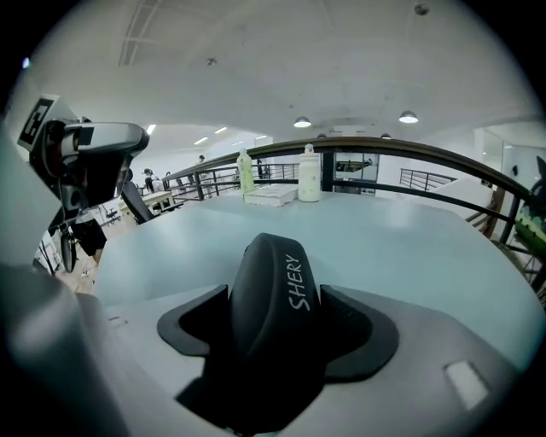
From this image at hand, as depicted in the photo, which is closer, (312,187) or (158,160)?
(312,187)

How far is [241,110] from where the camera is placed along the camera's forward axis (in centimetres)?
309.0

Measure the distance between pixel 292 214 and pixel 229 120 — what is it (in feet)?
14.254

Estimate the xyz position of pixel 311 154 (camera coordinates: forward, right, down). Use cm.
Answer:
(39.2, 13.0, -22.0)

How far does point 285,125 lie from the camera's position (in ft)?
15.048

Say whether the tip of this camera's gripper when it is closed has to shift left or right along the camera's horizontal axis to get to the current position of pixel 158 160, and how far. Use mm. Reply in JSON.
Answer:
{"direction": "left", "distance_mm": 5618}

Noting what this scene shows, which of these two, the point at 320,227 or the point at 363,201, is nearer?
the point at 320,227

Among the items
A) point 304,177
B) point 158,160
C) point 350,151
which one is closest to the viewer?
point 304,177

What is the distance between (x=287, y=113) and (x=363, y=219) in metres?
5.407

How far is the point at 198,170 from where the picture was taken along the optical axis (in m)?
1.294

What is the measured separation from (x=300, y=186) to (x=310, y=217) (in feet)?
0.496

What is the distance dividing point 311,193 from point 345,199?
16.6 cm

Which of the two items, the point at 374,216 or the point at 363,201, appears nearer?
the point at 374,216

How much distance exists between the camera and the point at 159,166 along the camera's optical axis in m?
4.883

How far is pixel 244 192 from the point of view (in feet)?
1.865

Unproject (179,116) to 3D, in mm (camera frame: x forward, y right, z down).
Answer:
(2123, -2187, -2454)

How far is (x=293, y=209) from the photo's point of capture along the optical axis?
1.325ft

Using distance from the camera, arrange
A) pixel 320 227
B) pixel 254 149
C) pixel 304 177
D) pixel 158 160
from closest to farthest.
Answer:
pixel 320 227 < pixel 304 177 < pixel 254 149 < pixel 158 160

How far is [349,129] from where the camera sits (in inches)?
174.34

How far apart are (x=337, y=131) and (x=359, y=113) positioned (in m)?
1.228

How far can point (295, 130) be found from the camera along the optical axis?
5149 mm

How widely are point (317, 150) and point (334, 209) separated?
1.318 feet

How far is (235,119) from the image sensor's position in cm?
328.7

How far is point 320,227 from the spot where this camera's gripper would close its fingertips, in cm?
22.2

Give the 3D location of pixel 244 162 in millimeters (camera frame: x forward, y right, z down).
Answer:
(518, -122, -250)

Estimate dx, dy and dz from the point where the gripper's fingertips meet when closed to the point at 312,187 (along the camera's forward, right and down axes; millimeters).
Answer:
(314, 143, -167)
